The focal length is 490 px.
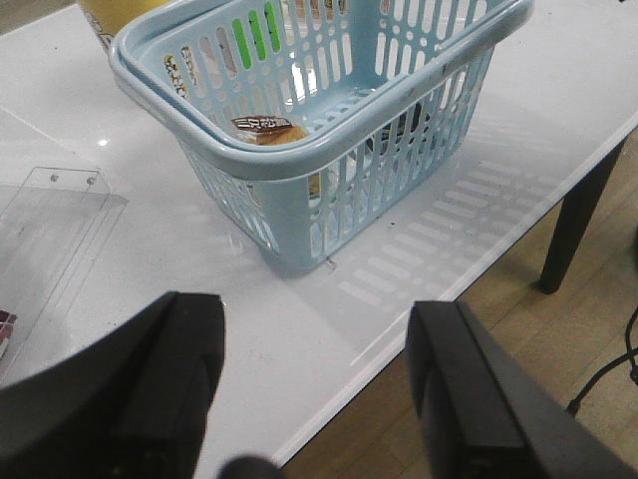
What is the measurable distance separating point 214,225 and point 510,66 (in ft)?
1.40

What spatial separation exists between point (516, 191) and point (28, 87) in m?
0.66

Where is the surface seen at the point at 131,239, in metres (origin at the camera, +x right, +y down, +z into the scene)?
(-0.194, 0.022, 0.506)

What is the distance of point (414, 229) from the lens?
1.595 feet

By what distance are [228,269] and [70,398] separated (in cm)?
40.4

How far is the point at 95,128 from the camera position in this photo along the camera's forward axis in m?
0.62

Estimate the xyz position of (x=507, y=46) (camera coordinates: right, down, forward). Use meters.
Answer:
(0.251, -0.228, 0.658)

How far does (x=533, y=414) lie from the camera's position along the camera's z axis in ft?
0.25

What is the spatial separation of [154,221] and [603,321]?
1170 millimetres

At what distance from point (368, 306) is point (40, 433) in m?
0.39

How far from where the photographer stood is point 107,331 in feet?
1.45

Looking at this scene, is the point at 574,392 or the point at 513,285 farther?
the point at 513,285

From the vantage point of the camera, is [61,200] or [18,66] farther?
[18,66]

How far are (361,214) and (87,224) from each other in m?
0.29

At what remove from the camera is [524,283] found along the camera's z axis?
1.33 metres

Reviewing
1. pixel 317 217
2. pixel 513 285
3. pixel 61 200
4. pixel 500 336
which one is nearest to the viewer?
pixel 317 217

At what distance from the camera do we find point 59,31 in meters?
0.77

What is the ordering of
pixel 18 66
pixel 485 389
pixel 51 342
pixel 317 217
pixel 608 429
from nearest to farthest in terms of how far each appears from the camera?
pixel 485 389, pixel 317 217, pixel 51 342, pixel 18 66, pixel 608 429

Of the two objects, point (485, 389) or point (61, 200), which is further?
point (61, 200)

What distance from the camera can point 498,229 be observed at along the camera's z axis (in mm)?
479

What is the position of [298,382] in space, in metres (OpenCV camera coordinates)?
(-0.017, 0.135, 0.401)

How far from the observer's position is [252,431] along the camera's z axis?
37.8 centimetres

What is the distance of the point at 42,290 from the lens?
0.47 m
